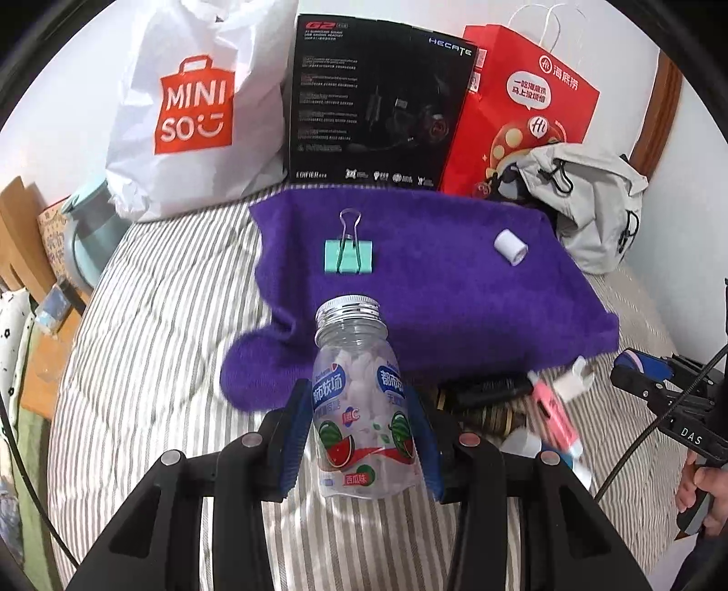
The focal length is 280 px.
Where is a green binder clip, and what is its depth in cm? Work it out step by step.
Position in the image: (345, 255)
Opposite edges: (326, 240), (371, 241)
Apparent size = sqrt((371 - 326)^2 + (241 - 240)^2) = 45 px
Physical size: about 3.8 cm
Depth = focal length * physical size / apparent size = 280 * 3.8 / 45 = 23.6 cm
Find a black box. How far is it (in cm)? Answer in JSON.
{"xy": [380, 91], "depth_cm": 24.1}
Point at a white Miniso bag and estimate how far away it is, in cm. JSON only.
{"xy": [198, 130], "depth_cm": 18.8}
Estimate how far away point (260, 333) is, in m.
0.150
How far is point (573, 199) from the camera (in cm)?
25.1
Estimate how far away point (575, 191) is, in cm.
24.8
